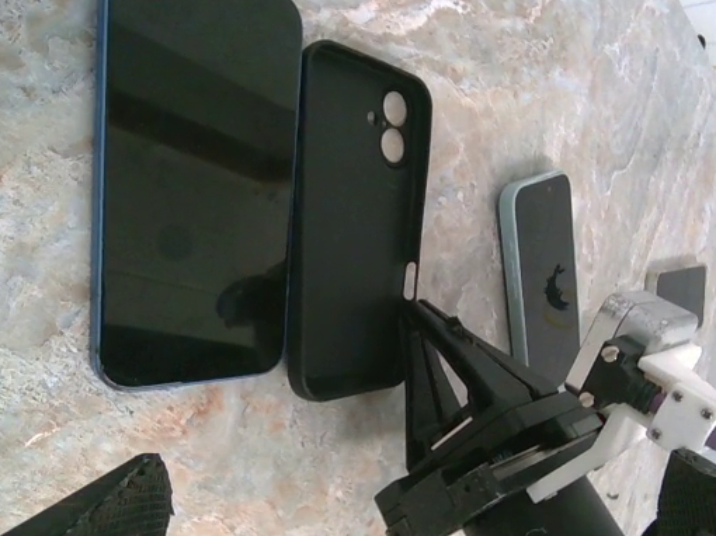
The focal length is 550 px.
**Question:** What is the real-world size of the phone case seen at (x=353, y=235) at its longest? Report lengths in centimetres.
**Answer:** It comes to about 15.3 centimetres.

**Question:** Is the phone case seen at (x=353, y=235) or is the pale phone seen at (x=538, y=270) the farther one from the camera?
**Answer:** The more distant is the pale phone.

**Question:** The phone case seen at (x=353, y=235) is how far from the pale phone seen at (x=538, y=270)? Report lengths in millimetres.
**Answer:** Close to 148 millimetres.

